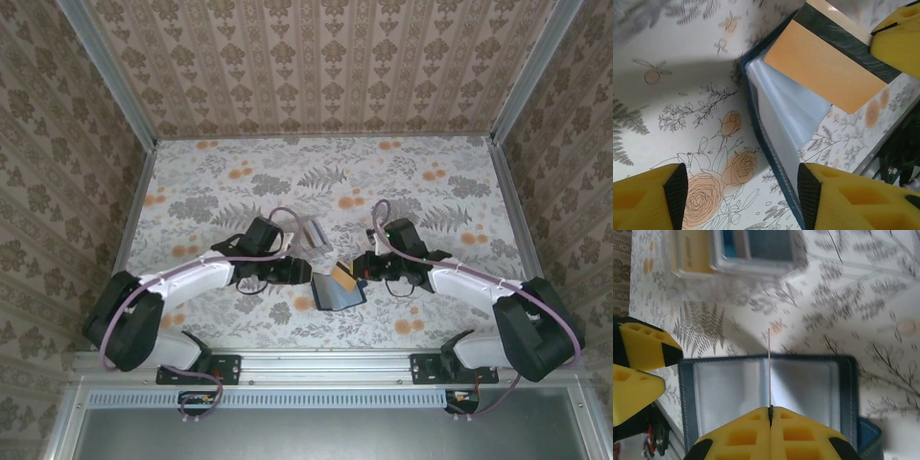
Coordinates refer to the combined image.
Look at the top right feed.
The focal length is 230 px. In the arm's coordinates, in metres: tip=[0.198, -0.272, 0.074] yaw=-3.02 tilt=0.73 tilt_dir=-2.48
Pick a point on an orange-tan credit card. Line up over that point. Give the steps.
Orange-tan credit card: pixel (824, 67)
Spot straight below the gripper: (681, 137)
Error right in the picture ≈ 0.084 m
Error up in the picture ≈ 0.043 m
Picture right, in the arm's axes = (cos(yaw), sin(yaw)) = (cos(-3.02), sin(-3.02)) = (-0.993, -0.121)
Picture up, in the arm's axes = (-sin(yaw), cos(yaw)) = (0.121, -0.993)
Move = error right * picture right + error up * picture up = 0.084 * (-0.993, -0.121) + 0.043 * (0.121, -0.993) = (-0.078, -0.053) m
New position = tip + move = (0.198, -0.272) + (-0.078, -0.053) = (0.120, -0.325) m
Distance to move = sqrt((-0.078)^2 + (-0.053)^2) = 0.094 m
Lined up before moving (within 0.02 m)? 0.094 >= 0.02, so no
